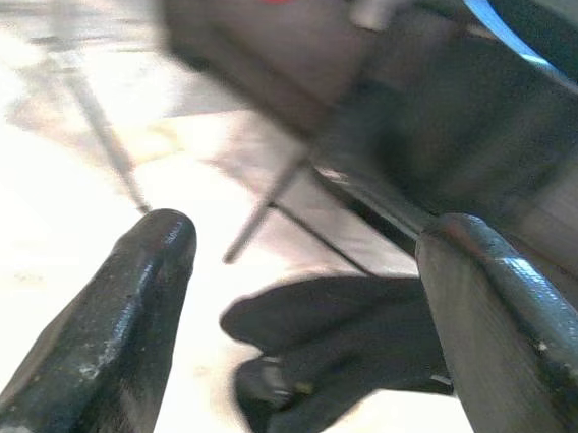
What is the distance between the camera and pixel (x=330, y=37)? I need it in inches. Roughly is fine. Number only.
37
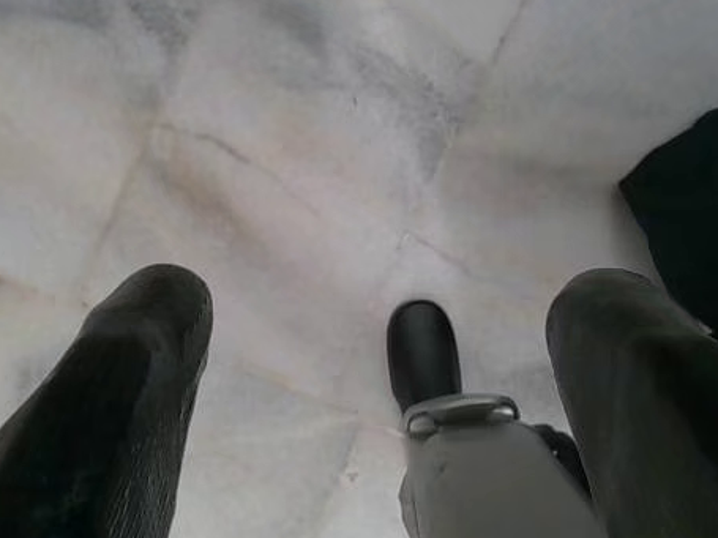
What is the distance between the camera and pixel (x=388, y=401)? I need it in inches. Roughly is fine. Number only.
25
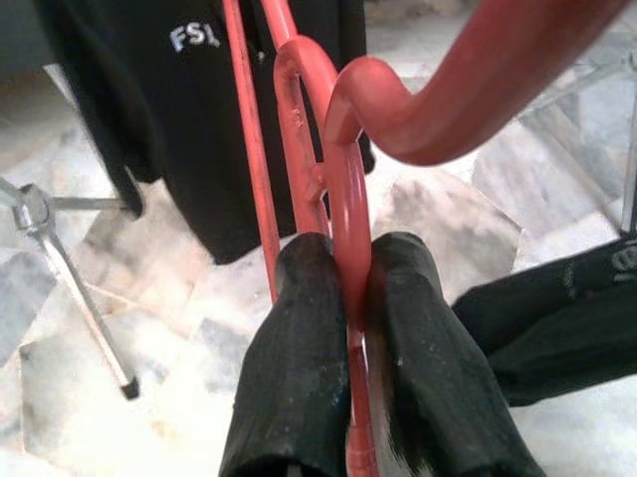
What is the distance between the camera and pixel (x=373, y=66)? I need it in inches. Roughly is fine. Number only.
3
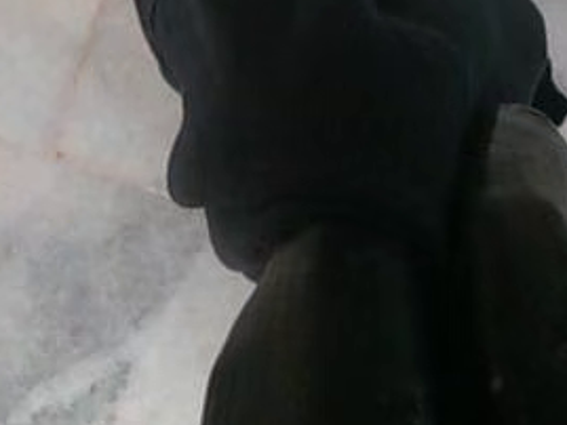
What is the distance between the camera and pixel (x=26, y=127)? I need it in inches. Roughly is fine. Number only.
25
